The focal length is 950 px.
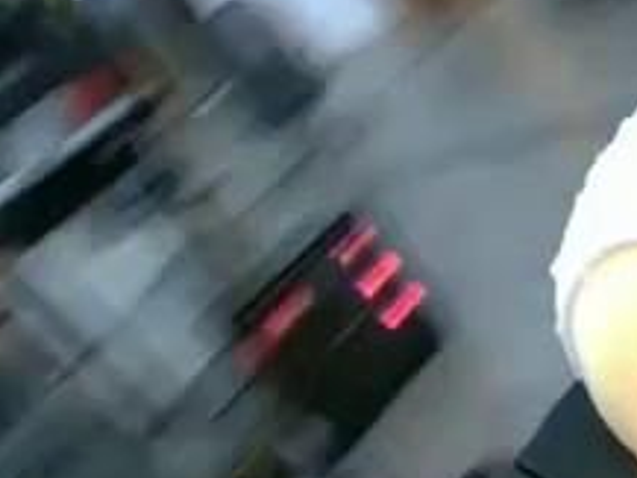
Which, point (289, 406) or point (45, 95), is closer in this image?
point (289, 406)

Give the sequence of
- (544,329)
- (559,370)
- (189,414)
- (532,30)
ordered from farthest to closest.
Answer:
1. (532,30)
2. (189,414)
3. (544,329)
4. (559,370)

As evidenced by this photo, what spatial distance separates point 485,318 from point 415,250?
0.807 metres

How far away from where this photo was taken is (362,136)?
187.10 inches

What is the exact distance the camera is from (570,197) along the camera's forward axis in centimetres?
295.5

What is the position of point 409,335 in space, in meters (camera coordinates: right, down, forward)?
(0.256, 0.268, 2.669)

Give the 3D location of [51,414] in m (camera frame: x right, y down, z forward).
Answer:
(-0.757, 0.519, 3.123)

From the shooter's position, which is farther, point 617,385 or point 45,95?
point 45,95

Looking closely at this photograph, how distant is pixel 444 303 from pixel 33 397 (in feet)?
4.075

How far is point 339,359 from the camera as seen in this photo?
2.587 m

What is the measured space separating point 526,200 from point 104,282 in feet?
4.531

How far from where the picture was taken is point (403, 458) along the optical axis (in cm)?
232.9

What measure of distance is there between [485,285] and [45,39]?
164.8 centimetres

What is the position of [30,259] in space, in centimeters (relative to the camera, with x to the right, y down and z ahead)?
(-84.3, 5.9, 322.4)

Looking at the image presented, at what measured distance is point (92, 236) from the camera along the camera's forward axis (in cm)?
331.6

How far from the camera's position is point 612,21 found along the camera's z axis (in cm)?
413.6

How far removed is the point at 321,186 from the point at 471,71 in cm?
97.9

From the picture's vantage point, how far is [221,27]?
4.784m

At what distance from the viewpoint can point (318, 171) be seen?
183.91 inches

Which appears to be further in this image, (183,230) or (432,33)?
(432,33)

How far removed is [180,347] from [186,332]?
0.052m

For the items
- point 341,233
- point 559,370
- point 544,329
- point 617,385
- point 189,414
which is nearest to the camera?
point 617,385

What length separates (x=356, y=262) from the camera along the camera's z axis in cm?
263.3
